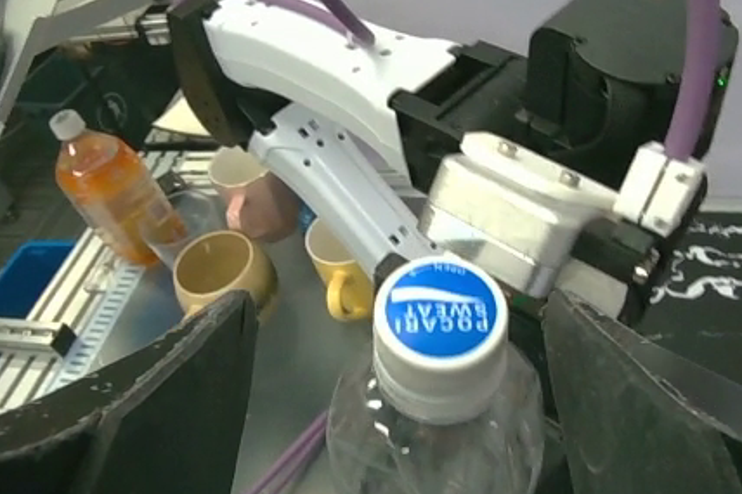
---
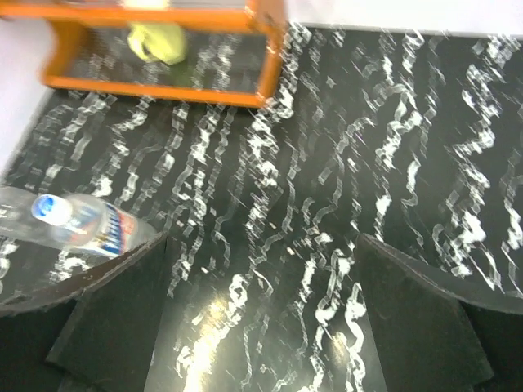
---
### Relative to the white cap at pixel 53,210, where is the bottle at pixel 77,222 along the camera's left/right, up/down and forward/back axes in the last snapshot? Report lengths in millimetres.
14 mm right; 15 mm down; 20 mm forward

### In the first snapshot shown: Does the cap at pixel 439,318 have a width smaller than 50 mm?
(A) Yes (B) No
A

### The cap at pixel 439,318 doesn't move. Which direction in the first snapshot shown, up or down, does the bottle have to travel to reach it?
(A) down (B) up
B

